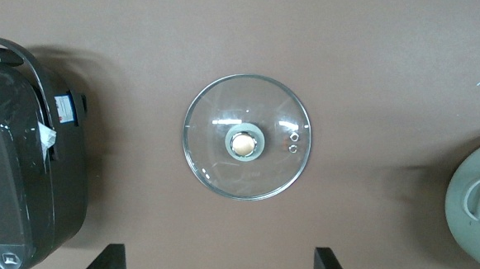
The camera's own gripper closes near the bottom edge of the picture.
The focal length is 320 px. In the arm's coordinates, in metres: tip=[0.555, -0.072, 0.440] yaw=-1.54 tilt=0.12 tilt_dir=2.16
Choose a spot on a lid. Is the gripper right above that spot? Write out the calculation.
Lid: at (248, 128)
Spot straight below the gripper: (258, 144)
Offset right in the image ~ -0.018 m
Offset up in the image ~ 0.028 m
Image right, in the arm's axes = (cos(yaw), sin(yaw)) = (cos(-1.54), sin(-1.54)) = (0.031, -1.000)
Image up, in the arm's axes = (-sin(yaw), cos(yaw)) = (1.000, 0.031)
Move = offset right * image right + offset up * image up = -0.018 * (0.031, -1.000) + 0.028 * (1.000, 0.031) = (0.027, 0.019) m
Target = tip + move = (0.555, -0.072) + (0.027, 0.019) = (0.582, -0.053) m
Length of the move = sqrt(0.027**2 + 0.019**2) = 0.033 m
Lined up (within 0.02 m)? 0.033 >= 0.02, so no
